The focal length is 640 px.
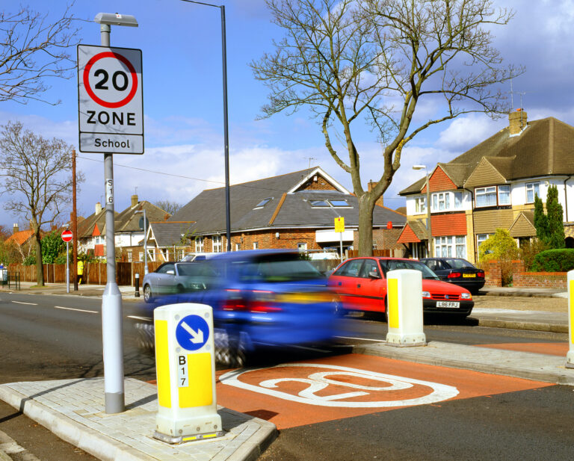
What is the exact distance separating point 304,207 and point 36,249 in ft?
63.5

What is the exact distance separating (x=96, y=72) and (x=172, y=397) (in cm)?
331

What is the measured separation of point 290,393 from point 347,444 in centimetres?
217

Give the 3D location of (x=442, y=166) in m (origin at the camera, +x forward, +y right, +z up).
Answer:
(49.25, 11.95, 4.87)

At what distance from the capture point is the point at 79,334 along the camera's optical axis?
48.5 ft

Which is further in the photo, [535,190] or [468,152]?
[468,152]

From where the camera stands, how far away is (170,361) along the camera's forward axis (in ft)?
17.2

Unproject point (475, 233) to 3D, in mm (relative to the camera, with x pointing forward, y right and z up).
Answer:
(46406, 13634, -216)

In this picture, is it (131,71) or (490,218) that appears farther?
(490,218)

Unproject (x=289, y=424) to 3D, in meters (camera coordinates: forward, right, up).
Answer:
(6.16, 0.03, -1.86)

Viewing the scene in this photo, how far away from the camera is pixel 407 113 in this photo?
22922 mm

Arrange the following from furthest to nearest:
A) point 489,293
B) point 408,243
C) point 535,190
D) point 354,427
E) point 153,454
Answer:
point 408,243 > point 535,190 > point 489,293 > point 354,427 > point 153,454

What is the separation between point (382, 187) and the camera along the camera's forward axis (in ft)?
75.0

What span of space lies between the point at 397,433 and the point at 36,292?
3747 centimetres

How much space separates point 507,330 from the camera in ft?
47.2

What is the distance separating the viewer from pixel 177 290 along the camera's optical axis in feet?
34.0

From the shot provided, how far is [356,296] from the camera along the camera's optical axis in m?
16.0

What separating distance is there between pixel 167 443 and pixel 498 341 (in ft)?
28.3

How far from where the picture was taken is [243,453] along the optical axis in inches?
193

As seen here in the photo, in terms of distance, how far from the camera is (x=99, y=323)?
1691cm

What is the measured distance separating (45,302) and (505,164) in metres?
32.4

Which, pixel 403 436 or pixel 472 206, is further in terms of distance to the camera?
pixel 472 206

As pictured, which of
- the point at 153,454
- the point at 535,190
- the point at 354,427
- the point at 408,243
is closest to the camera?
the point at 153,454
